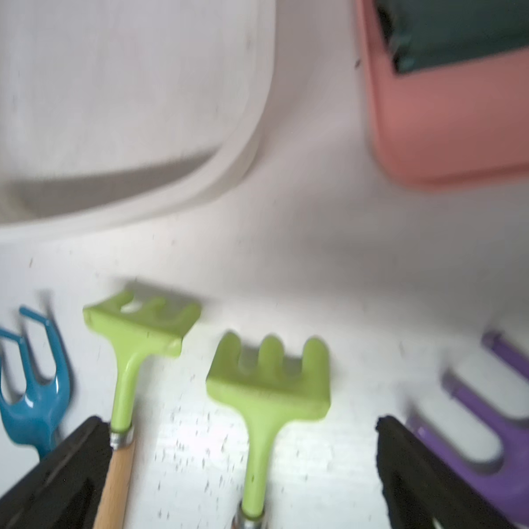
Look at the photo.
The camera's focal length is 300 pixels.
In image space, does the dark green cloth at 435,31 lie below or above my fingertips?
above
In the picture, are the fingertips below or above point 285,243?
below
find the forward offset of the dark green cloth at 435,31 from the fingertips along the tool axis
140 mm
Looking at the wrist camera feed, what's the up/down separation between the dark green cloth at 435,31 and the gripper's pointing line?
up: 121 mm
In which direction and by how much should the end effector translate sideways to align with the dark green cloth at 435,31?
right: 109 mm
